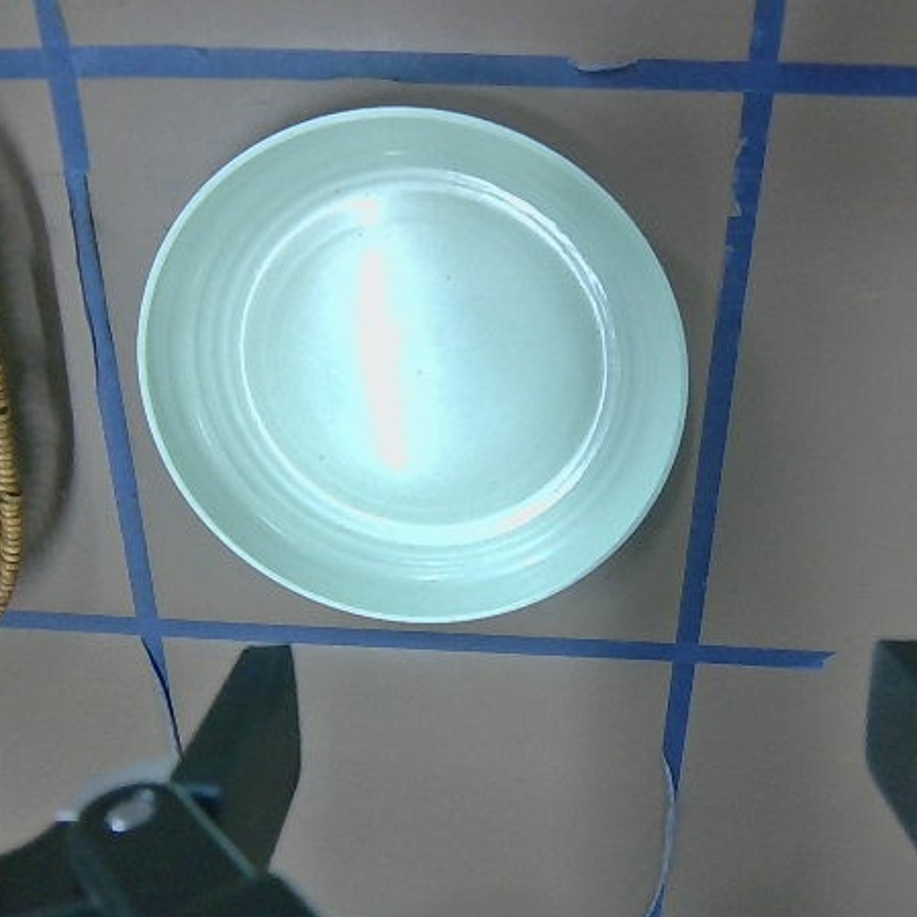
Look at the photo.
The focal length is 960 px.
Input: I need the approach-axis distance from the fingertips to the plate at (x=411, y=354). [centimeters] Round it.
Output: 21 cm
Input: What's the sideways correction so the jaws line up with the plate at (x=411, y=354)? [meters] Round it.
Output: Left: 0.05 m
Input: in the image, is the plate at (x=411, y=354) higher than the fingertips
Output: Yes
